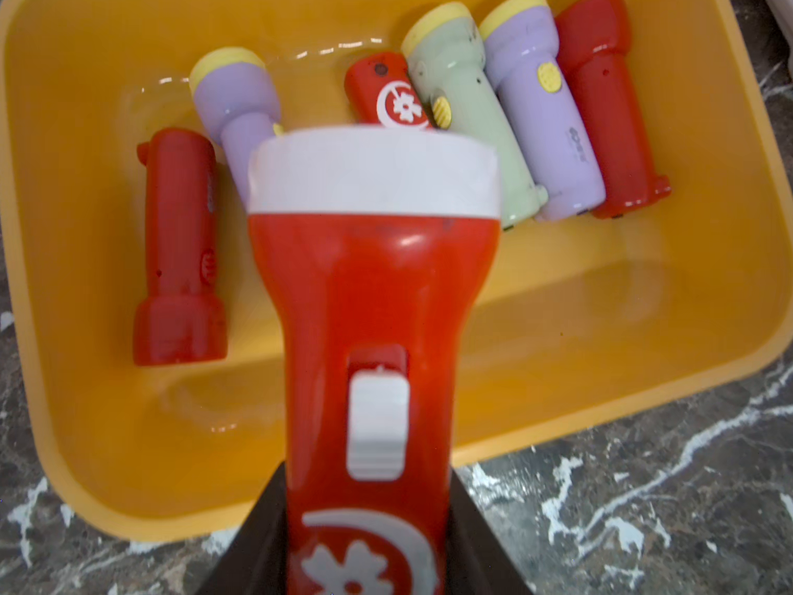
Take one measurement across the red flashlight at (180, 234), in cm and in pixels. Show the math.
Real span ≈ 11.9 cm
Opposite edges: (180, 128), (180, 362)
Span in the image = 362 - 128 = 234 px
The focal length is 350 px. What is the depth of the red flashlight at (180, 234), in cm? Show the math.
Distance = focal length * real span / span in the image = 350 * 11.9 / 234 = 17.8 cm
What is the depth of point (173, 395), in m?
0.209
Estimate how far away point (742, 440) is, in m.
0.229
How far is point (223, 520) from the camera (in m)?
0.139
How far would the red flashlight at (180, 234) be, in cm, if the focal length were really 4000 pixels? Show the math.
Distance = focal length * real span / span in the image = 4000 * 11.9 / 234 = 203.4 cm
